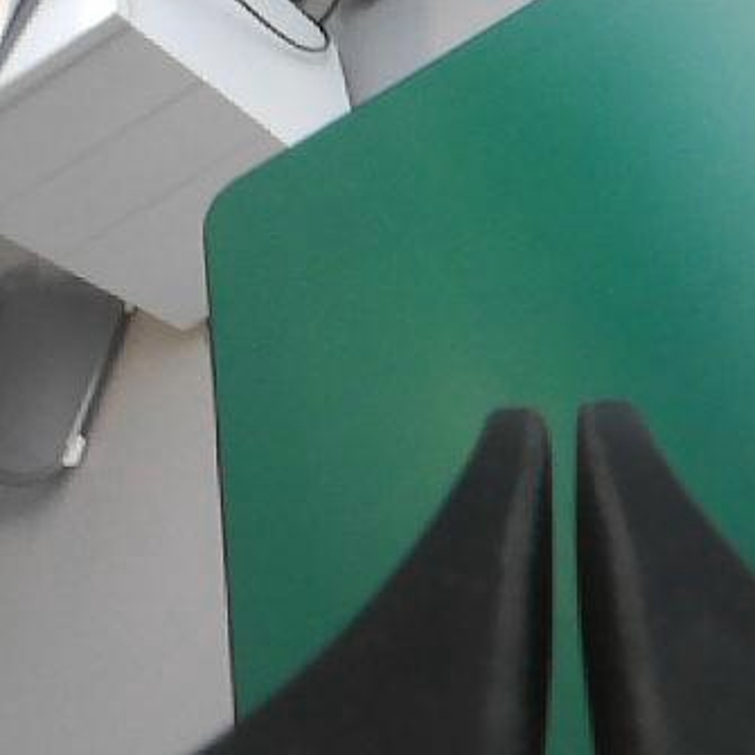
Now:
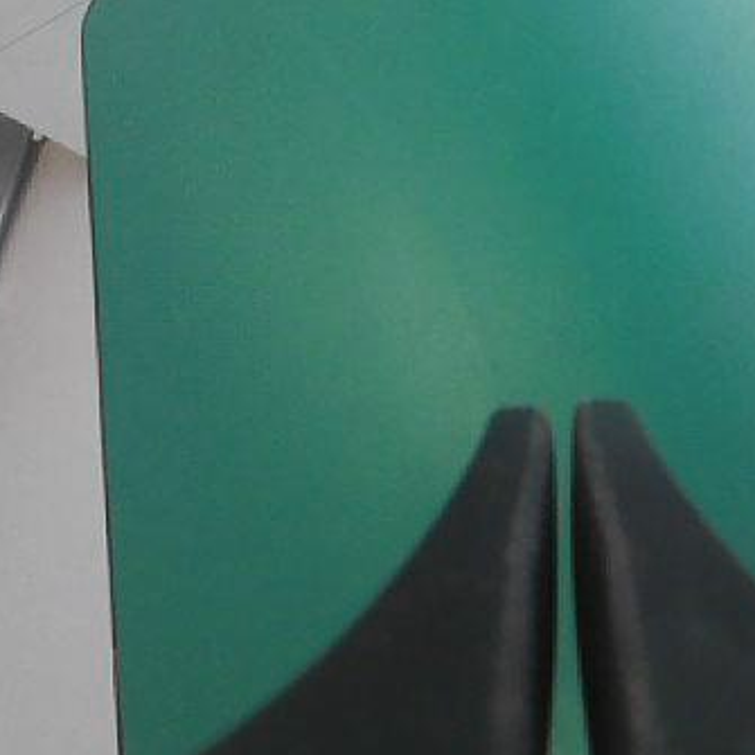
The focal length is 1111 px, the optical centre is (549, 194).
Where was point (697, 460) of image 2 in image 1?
hidden
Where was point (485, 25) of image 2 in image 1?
[550, 213]
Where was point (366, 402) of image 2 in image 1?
hidden
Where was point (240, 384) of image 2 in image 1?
[348, 528]
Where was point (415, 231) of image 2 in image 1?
[496, 390]
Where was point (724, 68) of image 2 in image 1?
[751, 246]
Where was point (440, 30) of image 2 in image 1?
[512, 218]
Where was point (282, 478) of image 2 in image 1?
hidden
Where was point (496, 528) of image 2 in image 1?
on the gripper
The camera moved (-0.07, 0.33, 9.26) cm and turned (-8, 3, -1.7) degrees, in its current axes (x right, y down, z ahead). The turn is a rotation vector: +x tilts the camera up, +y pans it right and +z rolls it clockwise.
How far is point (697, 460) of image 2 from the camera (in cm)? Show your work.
Same point in image 1: hidden, so can't triangulate
Estimated depth ≈ 40.0 cm
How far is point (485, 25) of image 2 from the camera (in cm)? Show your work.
Same point in image 1: (550, 213)
Lens distortion: small
With the camera's turn undone = (550, 213) rotated by (8, -3, 1.7) degrees = (493, 56)
Parallax in y = 56 - 25 = 31 px
Pixels from centre = 56 - 194 = -138 px
Depth = (focal length × move down - pixels from centre × move ahead) / parallax = (1111 × 0.33 - (-138) × 9.26) / 31 = (366.63 - (-1277.88)) / 31 = 1644.51 / 31 = 53.0 cm
